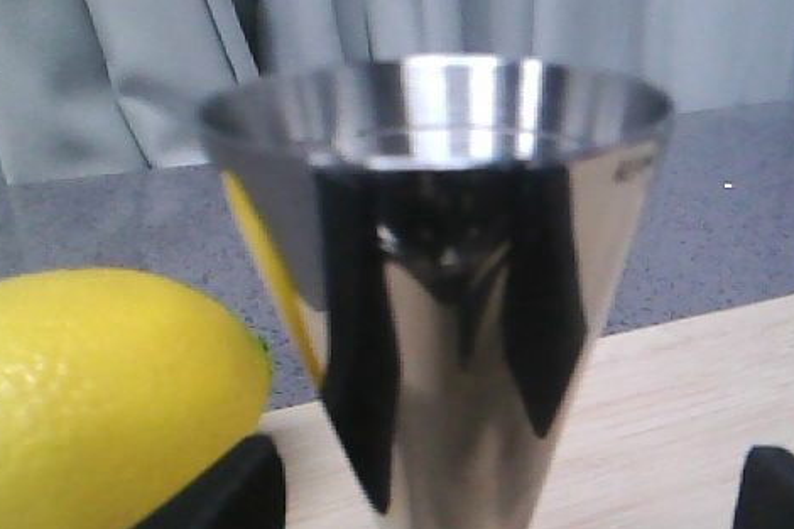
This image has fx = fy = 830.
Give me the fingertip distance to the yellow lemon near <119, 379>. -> I estimate 3.3 in.
